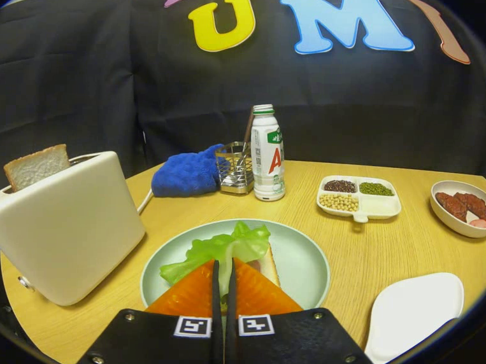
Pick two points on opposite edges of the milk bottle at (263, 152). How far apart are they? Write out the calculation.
True size ≈ 6.0 cm
Endpoints: (250, 153), (282, 152)
Size in pixels = √((282 - 250)² + (153 - 152)²) = 32 px
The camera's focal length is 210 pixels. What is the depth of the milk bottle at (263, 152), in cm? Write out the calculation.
Depth = focal length · true size / size in pixels = 210 · 6.0 / 32 = 39.4 cm
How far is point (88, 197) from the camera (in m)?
0.20
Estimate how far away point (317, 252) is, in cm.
20.2
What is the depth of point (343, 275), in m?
0.18
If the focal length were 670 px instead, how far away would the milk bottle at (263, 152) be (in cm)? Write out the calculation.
Depth = focal length · true size / size in pixels = 670 · 6.0 / 32 = 125.6 cm
